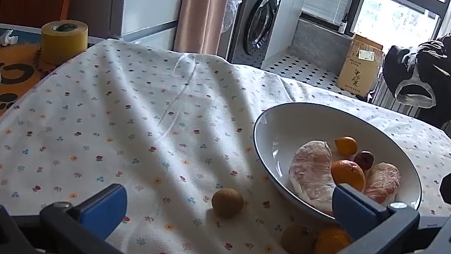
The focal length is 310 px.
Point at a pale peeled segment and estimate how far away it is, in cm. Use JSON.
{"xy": [309, 172], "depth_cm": 30.2}
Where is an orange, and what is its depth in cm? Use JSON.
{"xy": [347, 172], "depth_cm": 29.7}
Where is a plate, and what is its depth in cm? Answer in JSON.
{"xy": [286, 126], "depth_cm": 37.6}
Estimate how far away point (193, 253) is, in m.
0.227
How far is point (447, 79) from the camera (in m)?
1.008
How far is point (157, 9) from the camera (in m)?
1.074
